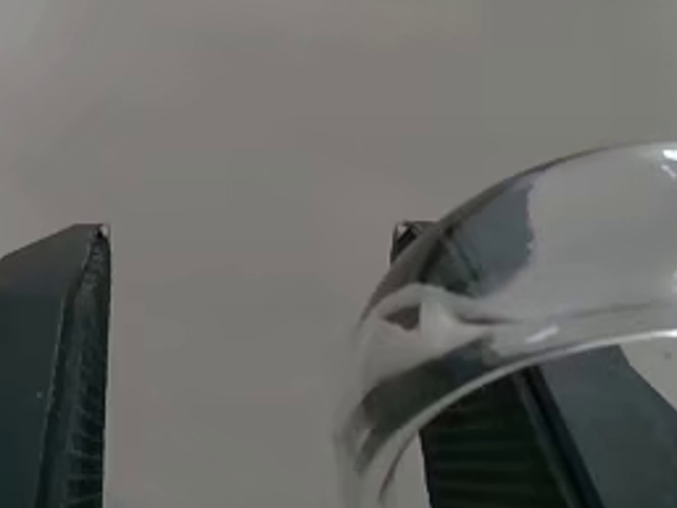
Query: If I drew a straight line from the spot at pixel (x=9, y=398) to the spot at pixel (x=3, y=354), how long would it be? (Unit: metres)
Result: 0.005 m
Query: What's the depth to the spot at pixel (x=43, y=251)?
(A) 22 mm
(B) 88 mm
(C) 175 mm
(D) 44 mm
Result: (B) 88 mm
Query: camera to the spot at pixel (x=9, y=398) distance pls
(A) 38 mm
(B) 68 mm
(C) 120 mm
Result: (B) 68 mm
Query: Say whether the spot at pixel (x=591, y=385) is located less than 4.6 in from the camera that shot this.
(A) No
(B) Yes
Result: (B) Yes
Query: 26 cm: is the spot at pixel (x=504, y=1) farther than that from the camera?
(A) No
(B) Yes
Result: (A) No
